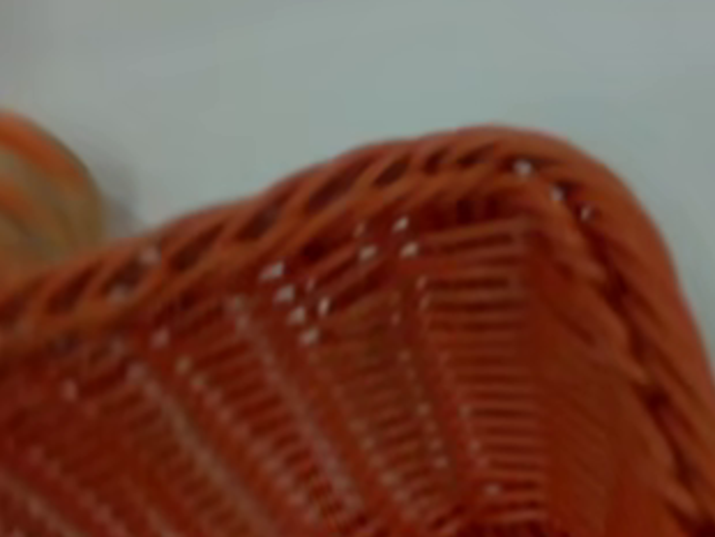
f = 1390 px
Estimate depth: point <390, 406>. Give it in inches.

12.3 inches

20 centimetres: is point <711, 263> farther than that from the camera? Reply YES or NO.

YES

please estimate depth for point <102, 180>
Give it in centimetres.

42.5 centimetres

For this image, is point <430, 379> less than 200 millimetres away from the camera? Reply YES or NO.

NO

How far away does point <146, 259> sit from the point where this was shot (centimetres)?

28.0 centimetres

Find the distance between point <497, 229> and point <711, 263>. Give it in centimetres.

11.2 centimetres

